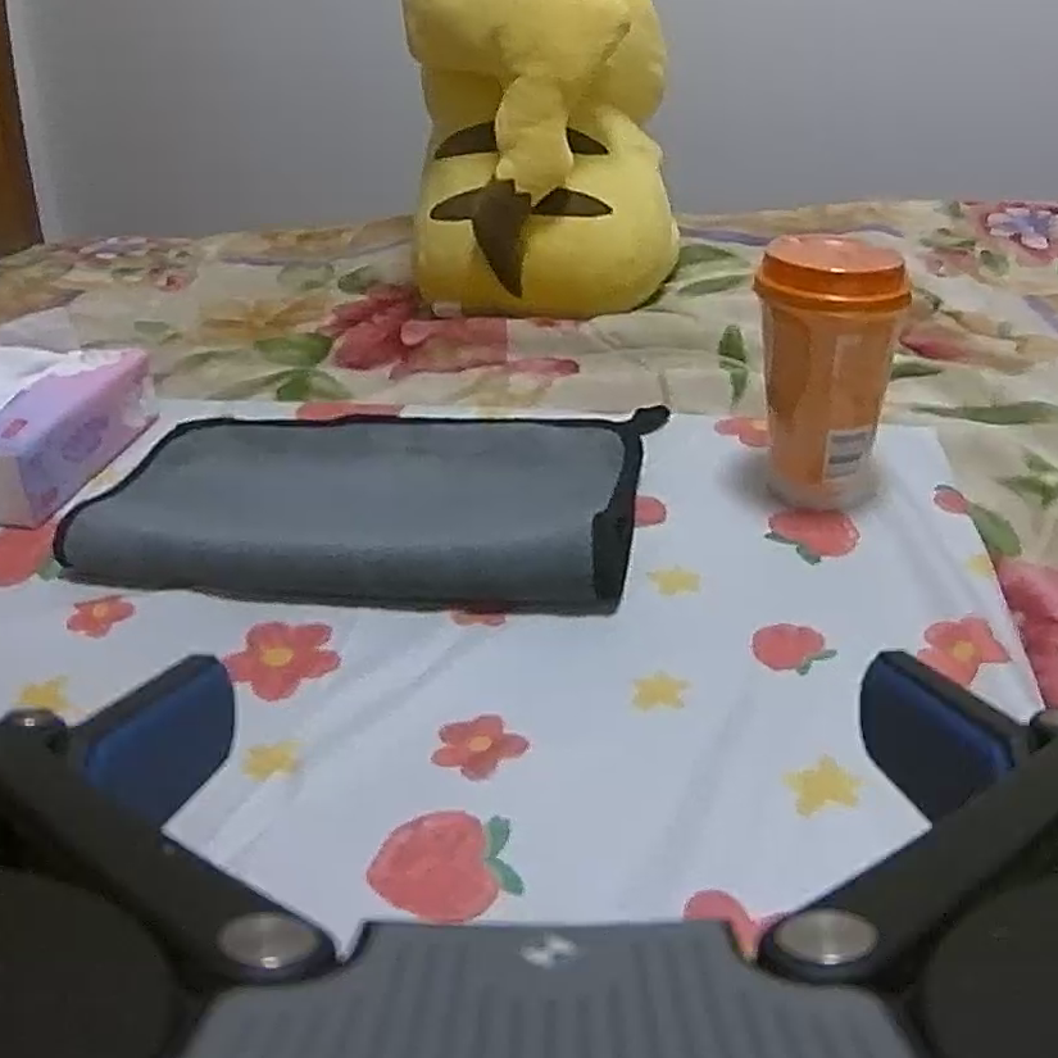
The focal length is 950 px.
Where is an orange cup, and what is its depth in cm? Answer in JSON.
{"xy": [836, 300], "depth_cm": 44.3}
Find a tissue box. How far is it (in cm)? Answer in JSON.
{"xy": [9, 468], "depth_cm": 49.6}
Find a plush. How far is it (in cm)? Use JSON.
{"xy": [530, 22], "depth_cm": 71.5}
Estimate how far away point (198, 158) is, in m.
1.88
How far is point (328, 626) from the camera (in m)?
0.43
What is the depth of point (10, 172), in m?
1.83
